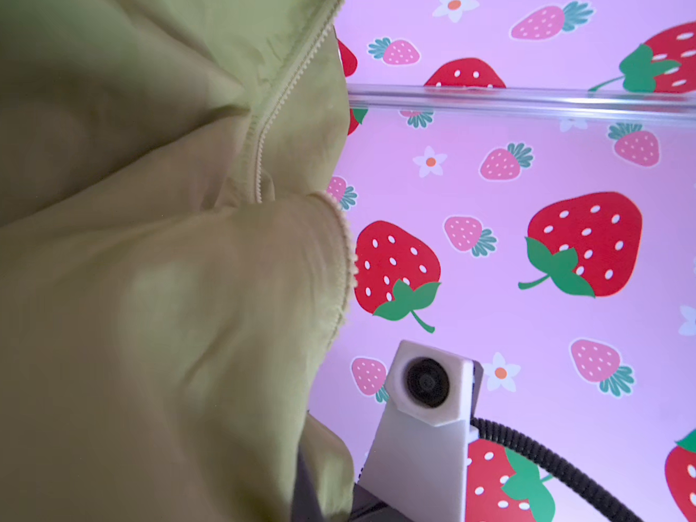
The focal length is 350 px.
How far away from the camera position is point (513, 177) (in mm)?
758

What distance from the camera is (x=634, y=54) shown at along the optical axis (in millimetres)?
657

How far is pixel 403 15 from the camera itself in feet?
1.969

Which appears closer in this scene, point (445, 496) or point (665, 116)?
point (445, 496)

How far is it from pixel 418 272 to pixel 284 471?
0.677 meters

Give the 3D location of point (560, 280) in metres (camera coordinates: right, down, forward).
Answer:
(0.361, 0.032, 0.721)

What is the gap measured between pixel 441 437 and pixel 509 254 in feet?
2.012

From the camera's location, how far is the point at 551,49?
655mm

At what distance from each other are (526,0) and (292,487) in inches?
26.89

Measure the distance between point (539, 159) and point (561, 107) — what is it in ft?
0.315

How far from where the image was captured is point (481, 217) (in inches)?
29.50

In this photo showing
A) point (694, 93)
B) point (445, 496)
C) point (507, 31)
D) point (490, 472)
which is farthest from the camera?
point (694, 93)

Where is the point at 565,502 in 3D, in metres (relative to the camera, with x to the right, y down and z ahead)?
(0.341, 0.366, 0.666)

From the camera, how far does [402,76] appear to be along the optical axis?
74.5 centimetres

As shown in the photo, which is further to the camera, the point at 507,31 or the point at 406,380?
the point at 507,31

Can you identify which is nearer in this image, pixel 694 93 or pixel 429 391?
pixel 429 391

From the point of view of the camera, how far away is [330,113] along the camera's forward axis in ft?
1.017

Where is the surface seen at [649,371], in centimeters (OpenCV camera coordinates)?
(47.0, 16.6, 68.8)

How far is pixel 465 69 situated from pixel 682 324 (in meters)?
0.530

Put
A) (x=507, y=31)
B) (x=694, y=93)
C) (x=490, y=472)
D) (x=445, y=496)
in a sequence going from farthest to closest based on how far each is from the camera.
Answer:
(x=694, y=93)
(x=490, y=472)
(x=507, y=31)
(x=445, y=496)

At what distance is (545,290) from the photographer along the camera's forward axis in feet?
2.361

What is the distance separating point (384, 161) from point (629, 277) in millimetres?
457

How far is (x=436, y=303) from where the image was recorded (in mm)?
728
